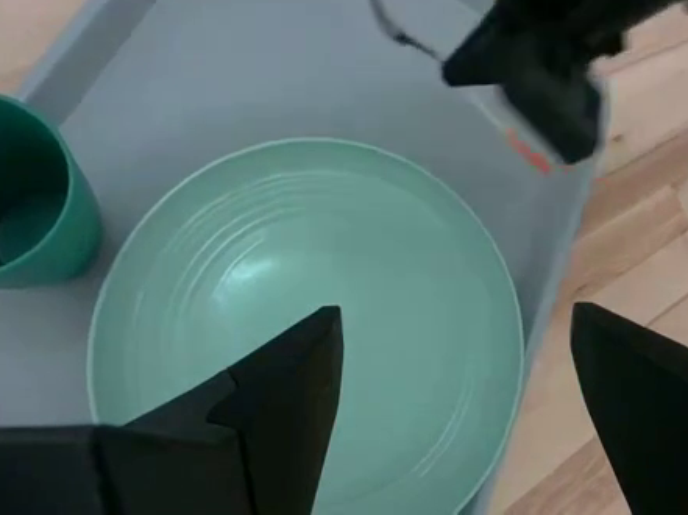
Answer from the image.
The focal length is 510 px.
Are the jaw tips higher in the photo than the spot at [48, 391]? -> Yes.
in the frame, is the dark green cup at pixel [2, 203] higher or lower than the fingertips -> Higher.
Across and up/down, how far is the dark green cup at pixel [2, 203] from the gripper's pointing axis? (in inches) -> Left by 9.3 inches, down by 0.8 inches.
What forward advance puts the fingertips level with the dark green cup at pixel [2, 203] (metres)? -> 0.168 metres.
